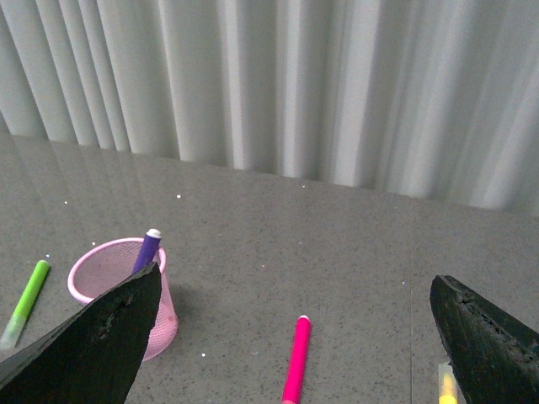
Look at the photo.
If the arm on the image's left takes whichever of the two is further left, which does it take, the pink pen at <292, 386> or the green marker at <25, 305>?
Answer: the green marker
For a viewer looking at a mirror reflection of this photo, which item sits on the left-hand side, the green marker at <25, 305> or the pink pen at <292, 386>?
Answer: the pink pen
